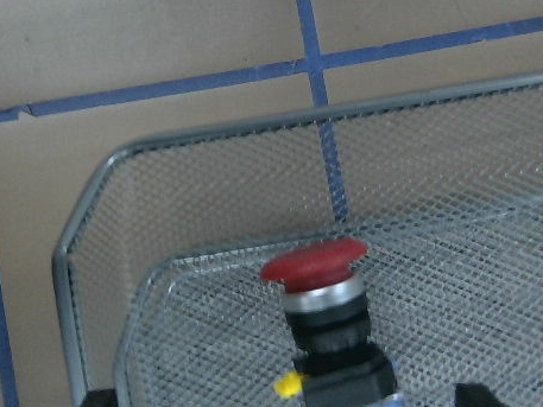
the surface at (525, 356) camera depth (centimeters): 36.0
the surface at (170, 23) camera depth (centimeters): 37.2
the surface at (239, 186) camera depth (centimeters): 36.9
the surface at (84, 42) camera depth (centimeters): 37.0
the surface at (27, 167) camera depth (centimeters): 36.4
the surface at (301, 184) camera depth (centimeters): 37.0
